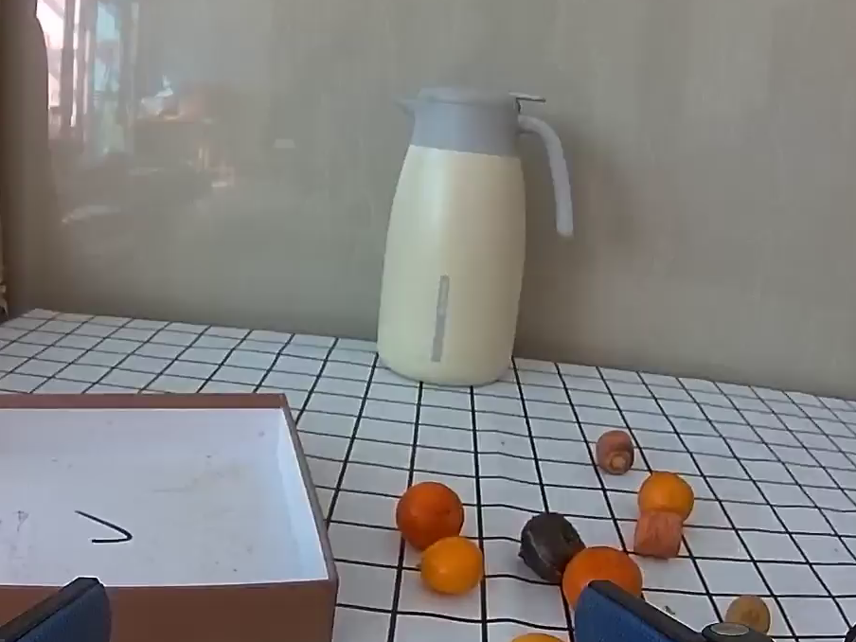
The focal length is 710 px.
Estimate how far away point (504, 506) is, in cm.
46.3
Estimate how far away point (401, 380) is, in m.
0.665
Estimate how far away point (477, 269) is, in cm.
61.1
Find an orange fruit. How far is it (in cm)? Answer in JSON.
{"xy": [432, 514], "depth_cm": 39.7}
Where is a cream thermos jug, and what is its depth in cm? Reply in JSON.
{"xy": [453, 266], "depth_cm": 61.0}
